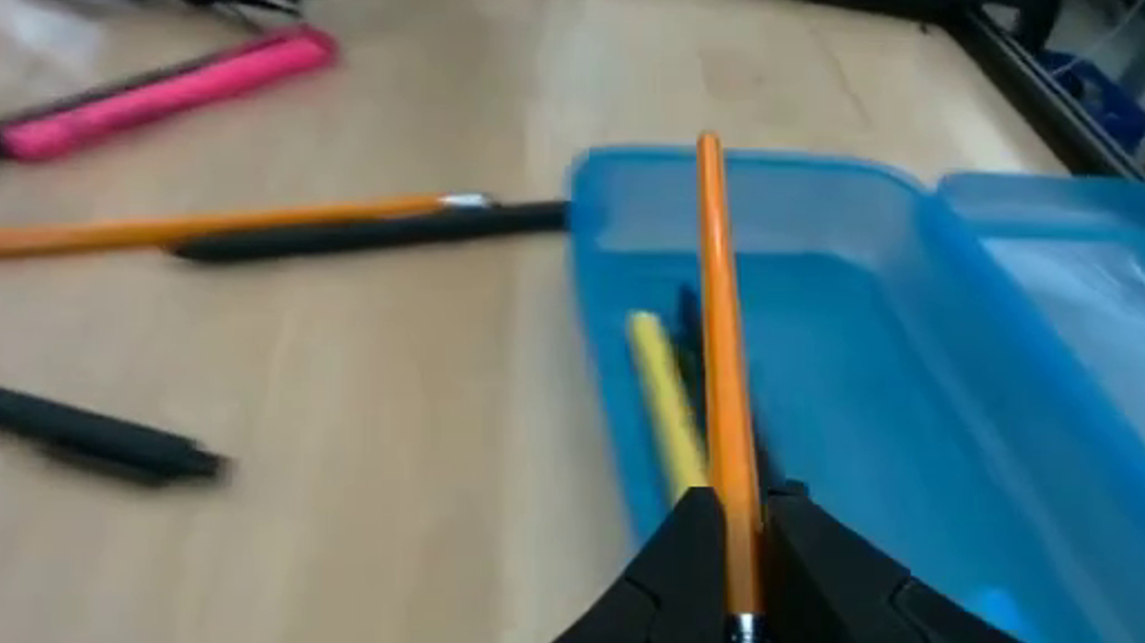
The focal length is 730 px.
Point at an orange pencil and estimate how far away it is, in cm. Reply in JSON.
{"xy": [32, 242], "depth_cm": 21.6}
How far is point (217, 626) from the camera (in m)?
0.155
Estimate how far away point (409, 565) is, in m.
0.173
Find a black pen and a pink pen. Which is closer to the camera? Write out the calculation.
Black pen: at (121, 447), depth ~ 17.2 cm
Pink pen: at (291, 52), depth ~ 30.9 cm
Depths: 17.2 < 30.9
Answer: black pen
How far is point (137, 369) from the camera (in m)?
0.196
